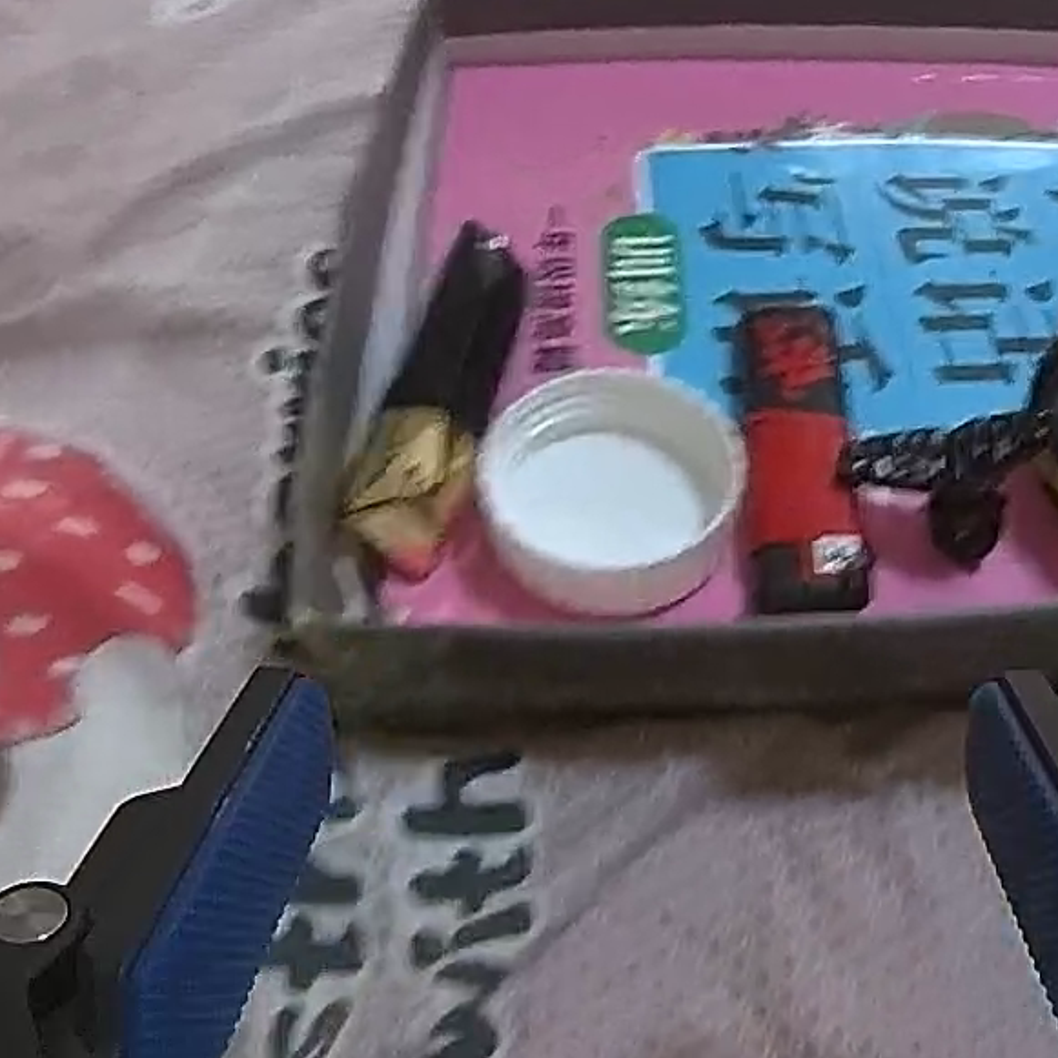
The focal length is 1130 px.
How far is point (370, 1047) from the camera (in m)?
0.160
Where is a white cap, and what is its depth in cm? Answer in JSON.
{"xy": [610, 478], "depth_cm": 22.2}
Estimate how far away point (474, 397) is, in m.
0.230
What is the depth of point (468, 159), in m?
0.315
